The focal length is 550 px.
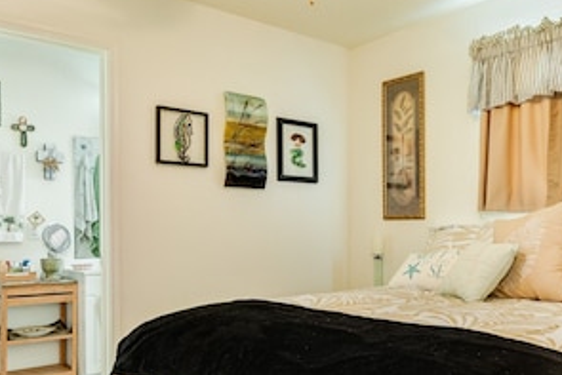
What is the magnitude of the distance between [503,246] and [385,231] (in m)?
1.57

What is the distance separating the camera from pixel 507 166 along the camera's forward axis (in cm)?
310

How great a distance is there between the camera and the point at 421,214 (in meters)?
3.61

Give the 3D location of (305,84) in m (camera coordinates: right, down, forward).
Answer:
(0.19, -0.72, 3.98)

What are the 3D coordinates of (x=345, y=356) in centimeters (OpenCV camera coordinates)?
(16, 42, 131)

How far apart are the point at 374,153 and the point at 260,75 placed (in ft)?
3.26

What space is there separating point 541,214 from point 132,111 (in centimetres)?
221

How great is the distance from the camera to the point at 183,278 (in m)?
3.30

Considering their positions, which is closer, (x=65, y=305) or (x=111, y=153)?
(x=111, y=153)

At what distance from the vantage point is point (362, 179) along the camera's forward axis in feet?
13.4

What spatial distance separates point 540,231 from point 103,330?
2.27 m

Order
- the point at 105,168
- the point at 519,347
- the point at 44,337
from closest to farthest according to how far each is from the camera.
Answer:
1. the point at 519,347
2. the point at 105,168
3. the point at 44,337

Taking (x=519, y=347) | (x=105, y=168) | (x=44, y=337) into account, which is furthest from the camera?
(x=44, y=337)

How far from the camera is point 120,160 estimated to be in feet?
10.2

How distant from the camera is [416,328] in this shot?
1588 millimetres

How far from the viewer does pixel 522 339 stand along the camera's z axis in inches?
56.6

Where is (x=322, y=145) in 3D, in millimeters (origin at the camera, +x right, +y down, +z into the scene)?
(319, -297, 4055)

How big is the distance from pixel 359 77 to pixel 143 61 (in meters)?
1.66

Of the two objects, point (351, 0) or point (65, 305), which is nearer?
point (351, 0)

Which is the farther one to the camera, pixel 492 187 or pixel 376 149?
pixel 376 149

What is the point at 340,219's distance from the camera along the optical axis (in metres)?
4.12

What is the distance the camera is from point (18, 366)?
3913 mm

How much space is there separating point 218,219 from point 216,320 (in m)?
1.68
